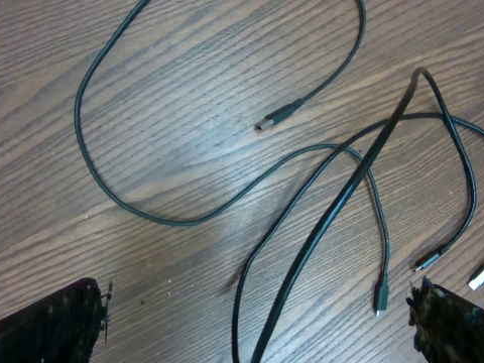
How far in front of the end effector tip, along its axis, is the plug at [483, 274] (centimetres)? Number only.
18.5
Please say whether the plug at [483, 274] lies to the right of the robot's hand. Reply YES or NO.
YES
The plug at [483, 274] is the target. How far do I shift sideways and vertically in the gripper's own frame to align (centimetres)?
22.4 to the right, 15.8 down
